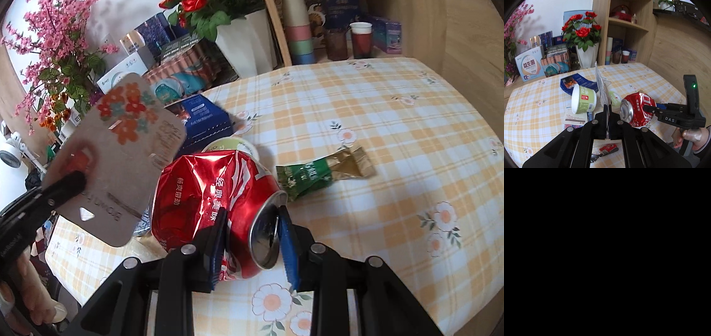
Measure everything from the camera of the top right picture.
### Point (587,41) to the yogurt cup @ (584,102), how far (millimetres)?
354

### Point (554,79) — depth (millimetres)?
403

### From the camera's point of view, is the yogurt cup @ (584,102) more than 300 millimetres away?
no

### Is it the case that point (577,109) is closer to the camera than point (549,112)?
yes

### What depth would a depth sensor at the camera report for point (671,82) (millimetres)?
558

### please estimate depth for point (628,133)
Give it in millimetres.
62

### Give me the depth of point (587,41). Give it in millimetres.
385

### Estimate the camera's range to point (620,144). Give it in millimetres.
191

